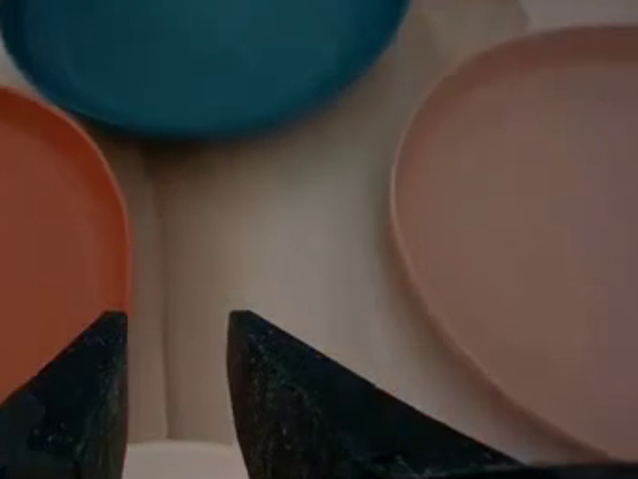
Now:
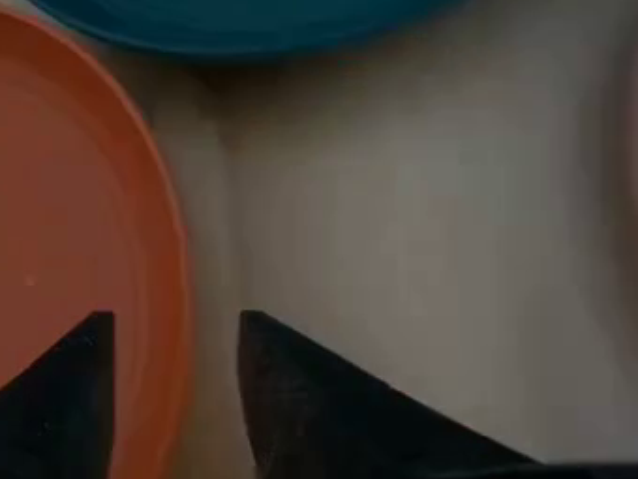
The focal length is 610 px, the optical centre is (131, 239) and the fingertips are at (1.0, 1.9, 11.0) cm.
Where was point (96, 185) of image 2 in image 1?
[70, 213]
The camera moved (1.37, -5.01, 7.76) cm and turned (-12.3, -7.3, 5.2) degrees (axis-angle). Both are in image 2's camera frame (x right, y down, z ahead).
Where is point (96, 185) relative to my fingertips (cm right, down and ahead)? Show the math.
Same point in image 1: (70, 213)
Lens distortion: small
Corrected for the turn = (70, 213) rotated by (12.3, 7.3, -5.2) degrees = (139, 81)
Parallax in y = 81 − 185 = -104 px
Pixels from centre = 81 − 239 = -158 px
Depth = (focal length × move down − pixels from centre × move ahead) / parallax = (610 × (-5.01) − (-158) × 7.76) / (-104) = (-3056.1 − (-1226.08)) / (-104) = -1830.02 / (-104) = 17.6 cm
Right of the camera = (x − centre x) × depth / focal length = (96 − 131) × 17.6 / 610 = -1.0 cm
Down from the camera = (y − centre y) × depth / focal length = (185 − 239) × 17.6 / 610 = -1.6 cm
Offset = (right, down, depth) − fingertips = (-1.0, -1.6, 17.6) − (1.0, 1.9, 11.0) = (-2.0, -3.5, 6.6) cm
Between the fingers? no
